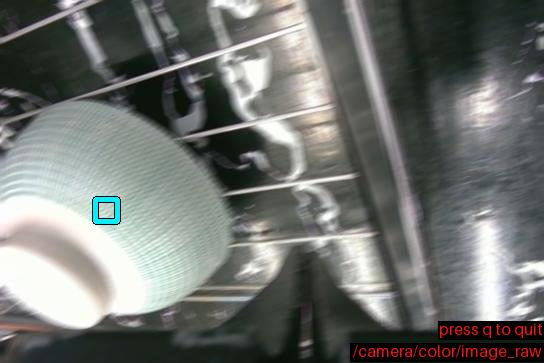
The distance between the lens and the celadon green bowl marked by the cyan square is 16.0 centimetres.
